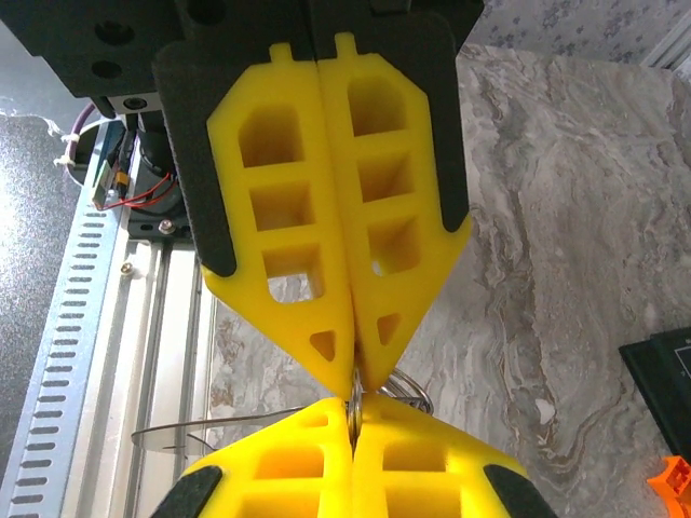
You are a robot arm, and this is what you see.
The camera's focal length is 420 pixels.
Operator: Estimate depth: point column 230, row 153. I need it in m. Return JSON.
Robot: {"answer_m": 0.070}
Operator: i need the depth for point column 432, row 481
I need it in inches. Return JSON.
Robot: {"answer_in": 2.4}
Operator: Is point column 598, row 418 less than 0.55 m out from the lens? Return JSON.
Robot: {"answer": true}
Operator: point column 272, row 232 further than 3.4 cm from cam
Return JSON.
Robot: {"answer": true}
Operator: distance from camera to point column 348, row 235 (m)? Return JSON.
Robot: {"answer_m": 0.076}
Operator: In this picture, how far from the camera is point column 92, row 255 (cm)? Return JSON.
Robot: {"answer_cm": 37.0}
